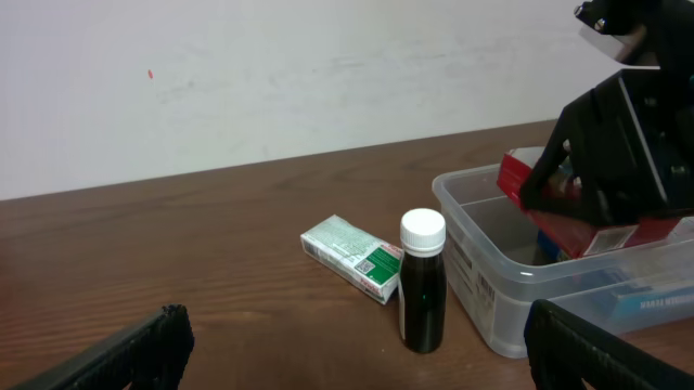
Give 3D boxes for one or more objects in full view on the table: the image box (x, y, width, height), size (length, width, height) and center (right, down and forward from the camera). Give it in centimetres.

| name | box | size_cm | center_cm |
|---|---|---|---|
| dark bottle with white cap | [399, 209, 48, 144] | [3.2, 3.0, 11.2] | [5.3, 6.8, 25.3] |

